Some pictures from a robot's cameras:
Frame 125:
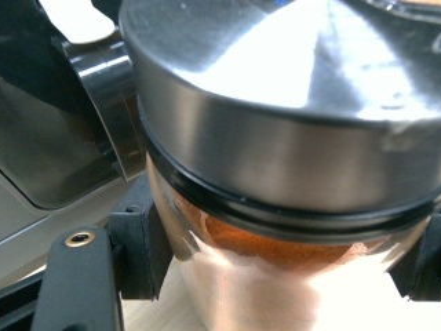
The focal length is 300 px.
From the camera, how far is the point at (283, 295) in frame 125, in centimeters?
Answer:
6.7 centimeters
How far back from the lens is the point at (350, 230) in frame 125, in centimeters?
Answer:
5.2 centimeters
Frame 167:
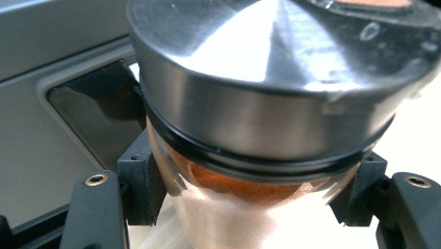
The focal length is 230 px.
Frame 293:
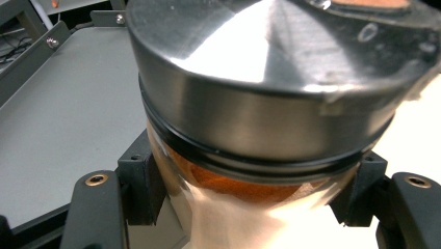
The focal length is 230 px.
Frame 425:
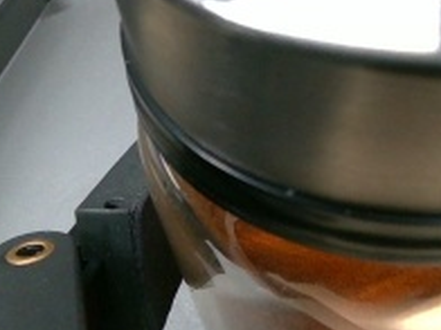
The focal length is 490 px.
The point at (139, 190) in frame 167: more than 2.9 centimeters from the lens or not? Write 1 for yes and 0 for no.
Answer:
1
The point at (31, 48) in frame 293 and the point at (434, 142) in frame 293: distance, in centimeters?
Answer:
46.9 centimeters
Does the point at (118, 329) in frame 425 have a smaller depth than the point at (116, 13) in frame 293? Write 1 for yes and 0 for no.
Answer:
1
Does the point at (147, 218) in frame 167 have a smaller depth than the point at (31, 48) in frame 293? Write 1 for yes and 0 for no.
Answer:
1
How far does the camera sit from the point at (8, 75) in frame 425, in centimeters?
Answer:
20.7 centimeters
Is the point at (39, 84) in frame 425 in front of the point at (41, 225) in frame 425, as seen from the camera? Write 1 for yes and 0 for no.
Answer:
0
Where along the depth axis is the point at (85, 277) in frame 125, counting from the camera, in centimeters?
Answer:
5.8 centimeters
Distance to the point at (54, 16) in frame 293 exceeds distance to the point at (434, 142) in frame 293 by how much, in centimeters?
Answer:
141.4 centimeters
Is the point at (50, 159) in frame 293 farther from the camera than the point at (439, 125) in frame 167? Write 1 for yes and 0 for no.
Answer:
0
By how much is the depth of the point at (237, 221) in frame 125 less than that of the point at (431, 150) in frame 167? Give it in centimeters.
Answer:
16.1 centimeters
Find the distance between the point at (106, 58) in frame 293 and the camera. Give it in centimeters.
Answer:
23.6 centimeters
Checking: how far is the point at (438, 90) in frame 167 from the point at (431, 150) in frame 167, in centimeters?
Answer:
9.7 centimeters
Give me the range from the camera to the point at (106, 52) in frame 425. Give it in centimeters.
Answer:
20.9 centimeters
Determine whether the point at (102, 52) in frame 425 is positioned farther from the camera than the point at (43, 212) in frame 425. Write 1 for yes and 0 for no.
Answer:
1
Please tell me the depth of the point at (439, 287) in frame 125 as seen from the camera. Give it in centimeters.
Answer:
7.2 centimeters
